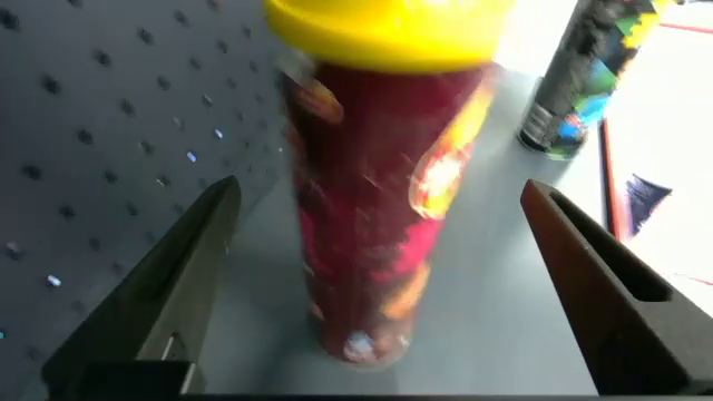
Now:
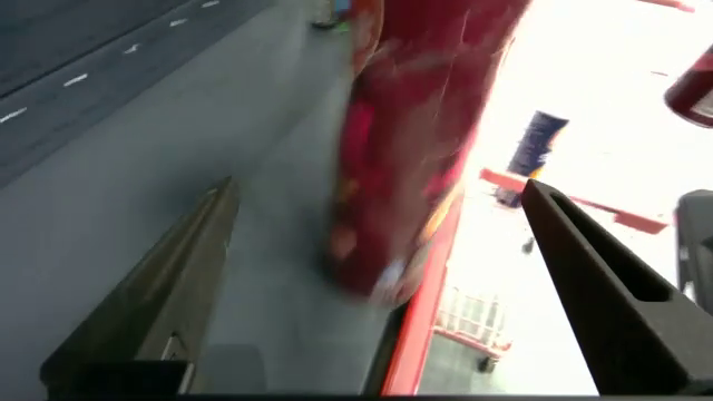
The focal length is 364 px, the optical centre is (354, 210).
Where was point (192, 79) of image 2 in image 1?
[291, 196]
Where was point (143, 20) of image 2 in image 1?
[246, 144]
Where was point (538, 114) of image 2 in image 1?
[644, 185]
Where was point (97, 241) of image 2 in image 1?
out of view
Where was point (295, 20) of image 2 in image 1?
hidden
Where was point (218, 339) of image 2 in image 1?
out of view
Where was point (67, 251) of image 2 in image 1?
out of view
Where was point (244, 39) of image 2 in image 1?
hidden
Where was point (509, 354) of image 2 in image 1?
out of view
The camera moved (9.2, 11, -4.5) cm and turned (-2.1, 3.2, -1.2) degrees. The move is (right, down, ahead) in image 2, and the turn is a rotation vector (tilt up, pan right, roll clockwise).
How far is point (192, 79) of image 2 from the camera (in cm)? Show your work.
In image 1: (291, 196)
Lens distortion: small
Without the rotation = (291, 196) rotated by (2.1, -3.2, 1.2) degrees = (270, 181)
Parallax in y = 181 − 79 = 102 px
Pixels from centre = 181 − 210 = -29 px
Depth = (focal length × move down − pixels from centre × move ahead) ÷ parallax = (364 × 11 − (-29) × (-4.5)) ÷ 102 = (4004 − 130.5) ÷ 102 = 3873.5 ÷ 102 = 38.0 cm
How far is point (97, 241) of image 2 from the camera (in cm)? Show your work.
In image 1: out of view, so can't triangulate
Depth by eye ≈ 23.7 cm
